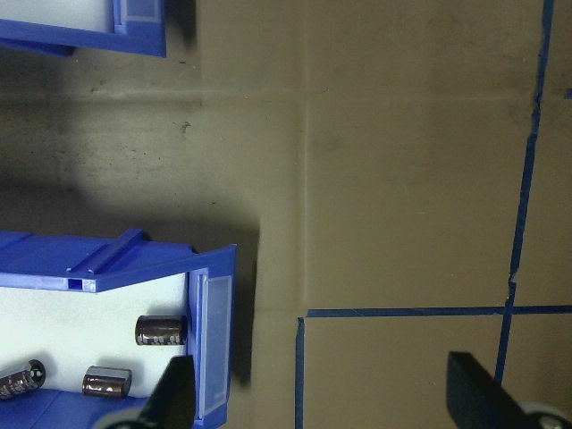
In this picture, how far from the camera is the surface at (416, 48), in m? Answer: 0.402 metres.
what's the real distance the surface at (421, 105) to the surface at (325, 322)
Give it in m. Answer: 0.256 metres.
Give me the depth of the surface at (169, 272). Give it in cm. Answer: 35.2 centimetres.
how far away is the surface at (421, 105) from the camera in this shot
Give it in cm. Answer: 41.5 centimetres.
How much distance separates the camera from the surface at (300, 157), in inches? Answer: 16.8 inches.
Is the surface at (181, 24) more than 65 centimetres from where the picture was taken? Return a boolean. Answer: False
